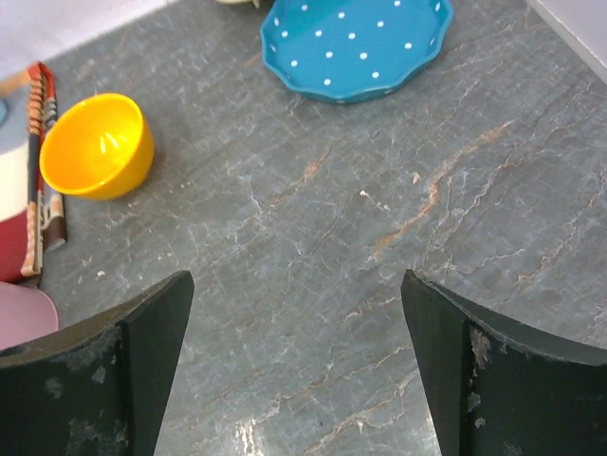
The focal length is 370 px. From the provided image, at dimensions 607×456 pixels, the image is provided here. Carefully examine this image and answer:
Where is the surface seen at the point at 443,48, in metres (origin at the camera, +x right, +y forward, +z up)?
(0.144, 0.375, 0.183)

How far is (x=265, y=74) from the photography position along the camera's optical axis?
1.360ft

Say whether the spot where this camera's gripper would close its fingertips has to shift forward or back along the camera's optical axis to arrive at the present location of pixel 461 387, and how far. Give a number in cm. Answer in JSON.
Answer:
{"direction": "back", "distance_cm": 5.2}

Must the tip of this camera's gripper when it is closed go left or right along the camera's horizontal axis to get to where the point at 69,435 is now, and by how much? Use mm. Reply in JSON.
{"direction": "left", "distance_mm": 43}

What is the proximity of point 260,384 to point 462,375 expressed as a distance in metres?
0.227

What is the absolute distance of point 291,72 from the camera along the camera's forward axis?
0.394 m

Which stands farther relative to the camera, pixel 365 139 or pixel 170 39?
pixel 170 39

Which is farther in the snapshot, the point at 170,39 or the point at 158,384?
the point at 170,39

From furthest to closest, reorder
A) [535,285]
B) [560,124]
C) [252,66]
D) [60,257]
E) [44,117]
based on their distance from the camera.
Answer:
[44,117] → [252,66] → [60,257] → [560,124] → [535,285]

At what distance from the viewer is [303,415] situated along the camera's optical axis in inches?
10.93

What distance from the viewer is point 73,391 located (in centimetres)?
7.2

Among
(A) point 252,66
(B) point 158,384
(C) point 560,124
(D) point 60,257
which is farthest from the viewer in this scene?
(A) point 252,66

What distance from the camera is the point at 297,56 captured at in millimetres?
400

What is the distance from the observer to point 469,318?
0.094 metres

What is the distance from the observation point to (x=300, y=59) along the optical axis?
1.307ft

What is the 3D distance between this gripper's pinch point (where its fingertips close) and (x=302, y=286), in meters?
0.168

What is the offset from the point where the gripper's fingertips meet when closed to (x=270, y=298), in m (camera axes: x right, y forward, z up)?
(-0.024, 0.168, -0.039)

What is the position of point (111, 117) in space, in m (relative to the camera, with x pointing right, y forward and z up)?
(-0.198, 0.383, 0.116)

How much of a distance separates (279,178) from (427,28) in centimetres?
21.5

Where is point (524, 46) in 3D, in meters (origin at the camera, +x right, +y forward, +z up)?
(0.215, 0.355, 0.177)

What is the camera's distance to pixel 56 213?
1.287 ft

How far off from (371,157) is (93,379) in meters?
0.306

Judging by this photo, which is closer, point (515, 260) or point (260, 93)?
point (515, 260)

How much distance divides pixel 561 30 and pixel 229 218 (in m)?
0.365

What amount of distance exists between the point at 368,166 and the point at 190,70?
0.841 feet

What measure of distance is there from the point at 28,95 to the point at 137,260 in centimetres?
30.4

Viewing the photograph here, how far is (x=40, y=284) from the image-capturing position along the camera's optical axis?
0.374 m
